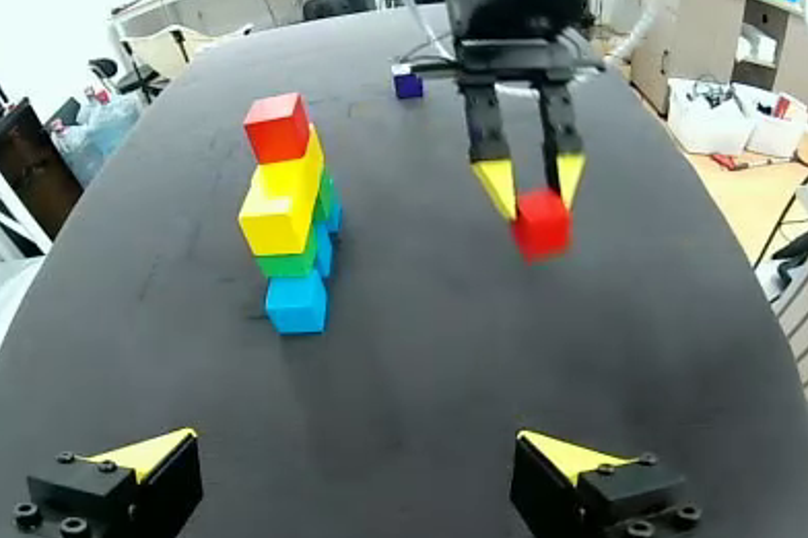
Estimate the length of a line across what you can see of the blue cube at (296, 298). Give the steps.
Real size: about 3.4 cm
Edges: (296, 279), (296, 332)
Apparent size = 332 - 279 = 53 px
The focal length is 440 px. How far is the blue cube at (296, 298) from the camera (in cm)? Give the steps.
Distance = focal length * real size / apparent size = 440 * 3.4 / 53 = 28.2 cm
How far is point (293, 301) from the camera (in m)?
0.26
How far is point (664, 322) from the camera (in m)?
0.23
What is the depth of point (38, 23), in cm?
172.1
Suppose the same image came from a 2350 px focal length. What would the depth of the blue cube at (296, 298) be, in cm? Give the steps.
Distance = focal length * real size / apparent size = 2350 * 3.4 / 53 = 150.8 cm
